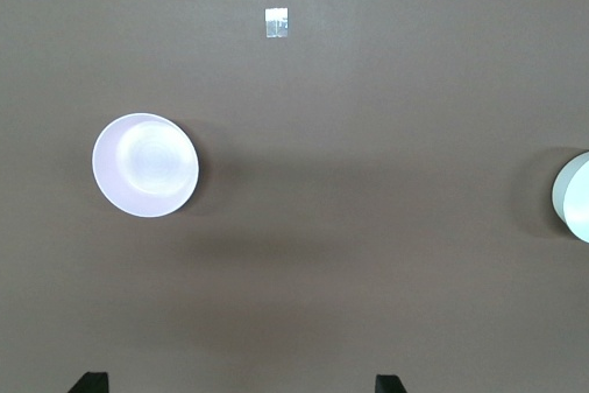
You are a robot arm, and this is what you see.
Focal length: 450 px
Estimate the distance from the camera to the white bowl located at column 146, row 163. 550 millimetres.
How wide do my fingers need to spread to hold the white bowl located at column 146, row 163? 119 millimetres.
